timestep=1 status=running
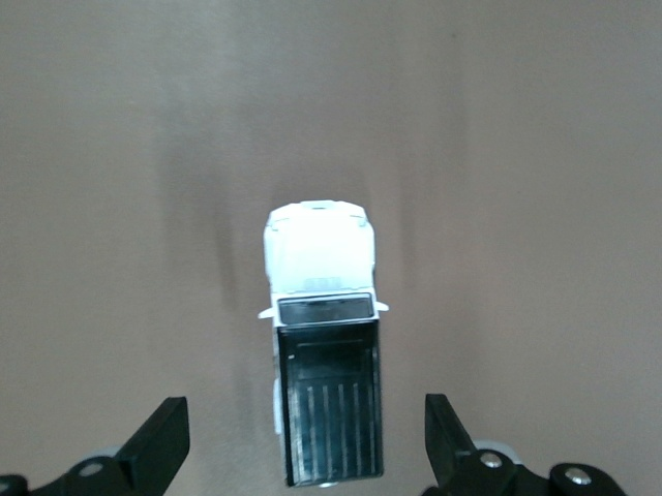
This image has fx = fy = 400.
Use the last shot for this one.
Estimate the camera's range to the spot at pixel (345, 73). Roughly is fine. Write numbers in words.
two hundred four millimetres
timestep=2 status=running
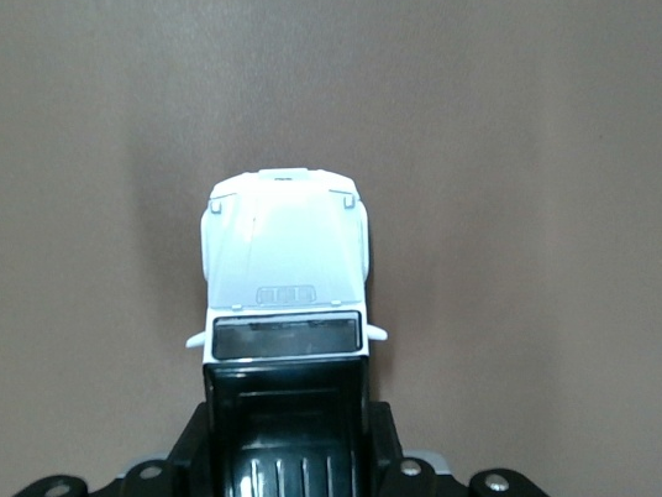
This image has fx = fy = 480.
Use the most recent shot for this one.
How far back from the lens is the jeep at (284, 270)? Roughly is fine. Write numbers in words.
one hundred forty-one millimetres
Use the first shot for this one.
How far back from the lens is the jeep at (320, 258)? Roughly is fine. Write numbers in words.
one hundred eighty-five millimetres
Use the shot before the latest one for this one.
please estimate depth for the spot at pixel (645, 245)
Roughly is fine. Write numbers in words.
two hundred thirty-two millimetres
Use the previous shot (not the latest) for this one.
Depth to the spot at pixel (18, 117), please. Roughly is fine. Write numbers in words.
one hundred eighty-nine millimetres
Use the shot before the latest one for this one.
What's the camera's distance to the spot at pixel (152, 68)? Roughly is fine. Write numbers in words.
one hundred ninety-three millimetres
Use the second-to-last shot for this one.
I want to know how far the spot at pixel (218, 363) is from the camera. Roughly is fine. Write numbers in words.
two hundred ten millimetres
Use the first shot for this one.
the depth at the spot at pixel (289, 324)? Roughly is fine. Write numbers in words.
one hundred sixty-nine millimetres
